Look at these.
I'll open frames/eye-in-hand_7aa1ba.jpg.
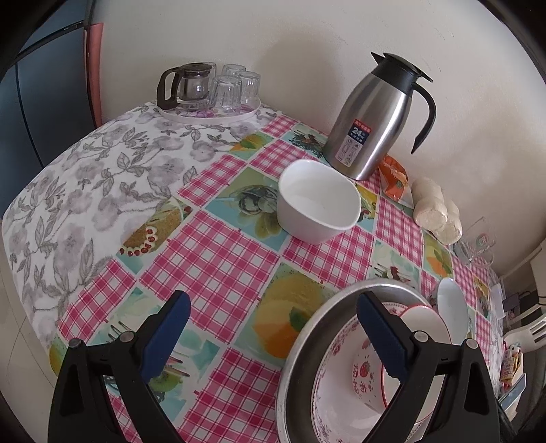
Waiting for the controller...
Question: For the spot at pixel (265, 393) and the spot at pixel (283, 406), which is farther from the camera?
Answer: the spot at pixel (265, 393)

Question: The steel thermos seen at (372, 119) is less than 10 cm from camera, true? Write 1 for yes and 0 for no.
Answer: 0

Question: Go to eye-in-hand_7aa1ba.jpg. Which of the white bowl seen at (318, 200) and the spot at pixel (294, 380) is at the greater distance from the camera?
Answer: the white bowl seen at (318, 200)

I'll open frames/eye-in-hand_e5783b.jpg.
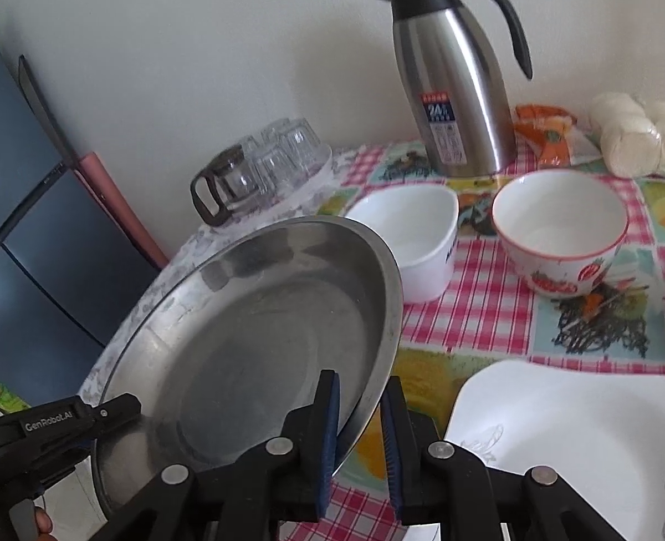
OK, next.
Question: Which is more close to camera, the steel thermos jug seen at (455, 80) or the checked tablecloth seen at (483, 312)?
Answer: the checked tablecloth

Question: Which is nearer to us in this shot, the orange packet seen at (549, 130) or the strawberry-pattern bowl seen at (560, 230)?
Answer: the strawberry-pattern bowl

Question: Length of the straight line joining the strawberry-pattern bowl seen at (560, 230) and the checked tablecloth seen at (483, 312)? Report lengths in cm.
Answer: 11.3 cm

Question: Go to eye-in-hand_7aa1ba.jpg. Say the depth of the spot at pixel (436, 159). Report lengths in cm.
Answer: 40.1 cm

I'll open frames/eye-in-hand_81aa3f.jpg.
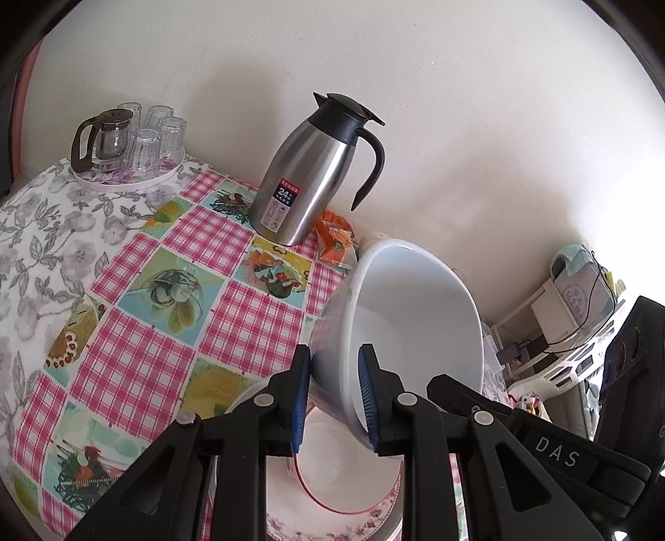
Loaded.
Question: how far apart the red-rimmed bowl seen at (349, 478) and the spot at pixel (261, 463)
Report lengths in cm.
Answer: 24.5 cm

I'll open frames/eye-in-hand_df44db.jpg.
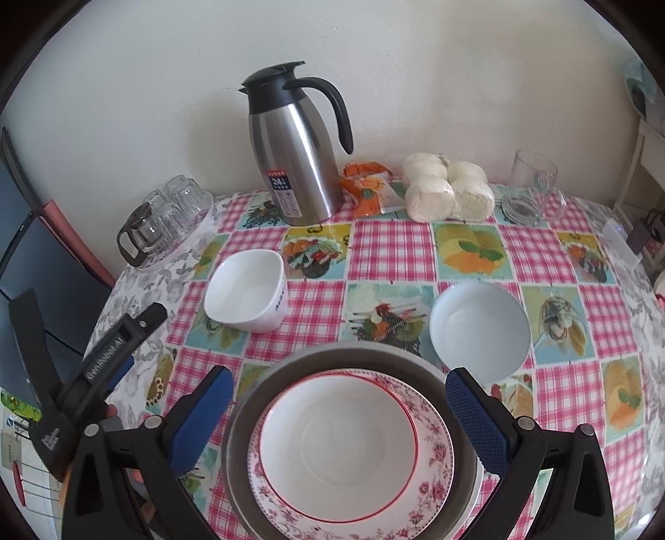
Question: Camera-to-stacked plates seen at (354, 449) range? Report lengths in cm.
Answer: 20.6 cm

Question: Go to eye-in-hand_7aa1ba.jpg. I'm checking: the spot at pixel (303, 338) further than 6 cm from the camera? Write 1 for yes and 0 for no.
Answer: 1

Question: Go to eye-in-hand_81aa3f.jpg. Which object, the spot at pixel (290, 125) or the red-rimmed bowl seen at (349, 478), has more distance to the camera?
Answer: the spot at pixel (290, 125)

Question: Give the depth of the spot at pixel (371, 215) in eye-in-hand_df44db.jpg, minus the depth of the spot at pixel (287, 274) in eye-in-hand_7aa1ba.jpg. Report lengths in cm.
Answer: 16.7 cm

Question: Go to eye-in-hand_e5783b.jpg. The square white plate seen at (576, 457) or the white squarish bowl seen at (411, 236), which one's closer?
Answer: the square white plate

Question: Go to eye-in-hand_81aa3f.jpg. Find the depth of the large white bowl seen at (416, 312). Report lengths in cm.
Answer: 17.1 cm

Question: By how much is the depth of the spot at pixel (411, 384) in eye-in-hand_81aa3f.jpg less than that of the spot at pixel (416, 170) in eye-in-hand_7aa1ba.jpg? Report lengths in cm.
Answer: 29.4 cm

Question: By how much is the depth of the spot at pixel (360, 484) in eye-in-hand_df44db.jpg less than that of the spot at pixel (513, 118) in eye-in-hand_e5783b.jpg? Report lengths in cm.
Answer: 20.4 cm

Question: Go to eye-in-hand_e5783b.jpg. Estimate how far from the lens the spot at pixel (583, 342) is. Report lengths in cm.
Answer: 19.2 cm

